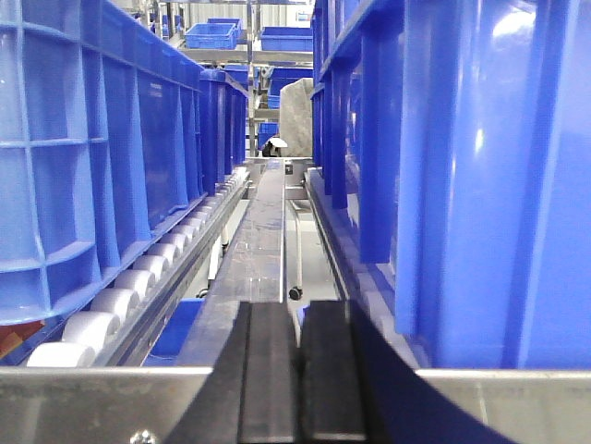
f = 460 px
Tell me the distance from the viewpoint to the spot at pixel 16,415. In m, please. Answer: About 0.168m.
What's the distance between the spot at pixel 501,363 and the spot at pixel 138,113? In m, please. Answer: About 0.279m.
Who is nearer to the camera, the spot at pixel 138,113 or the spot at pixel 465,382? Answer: The spot at pixel 465,382.
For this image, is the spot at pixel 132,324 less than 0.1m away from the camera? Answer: No.
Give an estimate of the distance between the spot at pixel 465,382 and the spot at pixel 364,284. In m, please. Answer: About 0.154m.
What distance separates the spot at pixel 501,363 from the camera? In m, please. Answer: About 0.191m.
